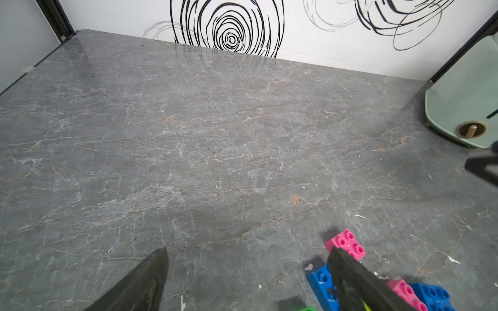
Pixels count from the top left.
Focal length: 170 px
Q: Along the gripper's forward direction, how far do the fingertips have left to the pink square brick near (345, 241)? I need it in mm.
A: 84 mm
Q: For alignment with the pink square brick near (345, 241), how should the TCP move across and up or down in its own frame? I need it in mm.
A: 120 mm to the right and 94 mm down
